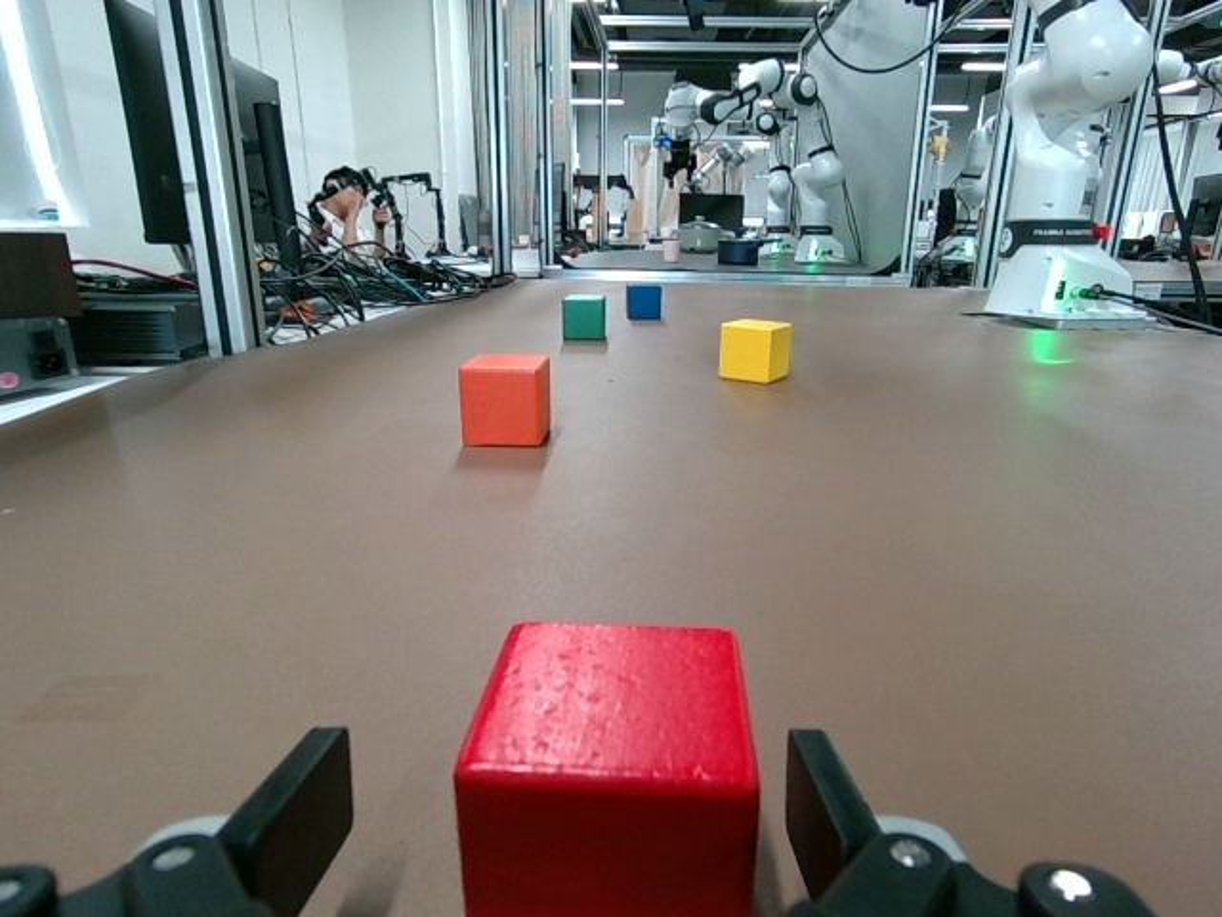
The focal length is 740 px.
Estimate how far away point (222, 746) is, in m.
0.195
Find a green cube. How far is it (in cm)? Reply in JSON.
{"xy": [583, 306], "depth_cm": 89.1}
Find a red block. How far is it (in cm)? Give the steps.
Position in the image: (608, 778)
Edge pixels: (457, 769), (757, 769)
Apparent span = 757 - 457 = 300 px
Actual span ≈ 4.9 cm
Distance = focal length · actual span / apparent span = 740 · 4.9 / 300 = 12.1 cm
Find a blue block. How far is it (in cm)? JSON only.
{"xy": [642, 295], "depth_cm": 111.5}
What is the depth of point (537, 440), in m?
0.461
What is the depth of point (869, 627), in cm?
25.7
